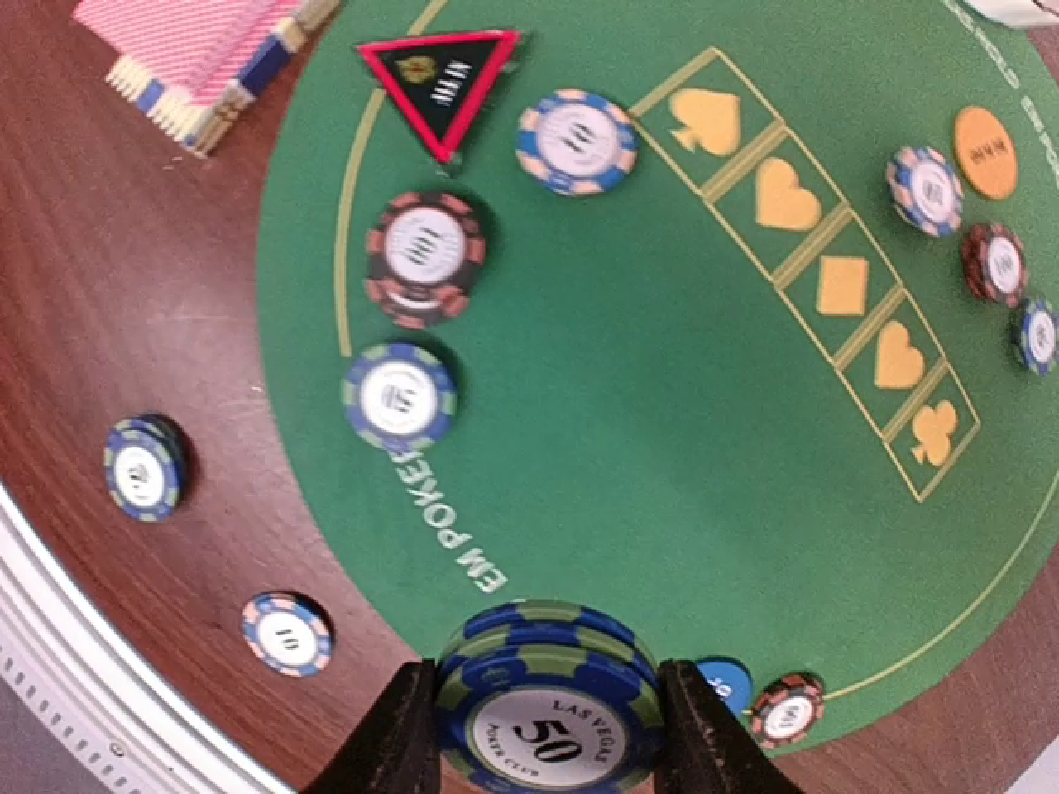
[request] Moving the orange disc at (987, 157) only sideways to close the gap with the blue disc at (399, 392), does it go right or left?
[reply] left
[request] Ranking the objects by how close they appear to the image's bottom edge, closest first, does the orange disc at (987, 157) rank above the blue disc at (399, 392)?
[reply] no
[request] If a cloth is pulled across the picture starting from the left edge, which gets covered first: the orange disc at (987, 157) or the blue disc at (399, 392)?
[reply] the blue disc
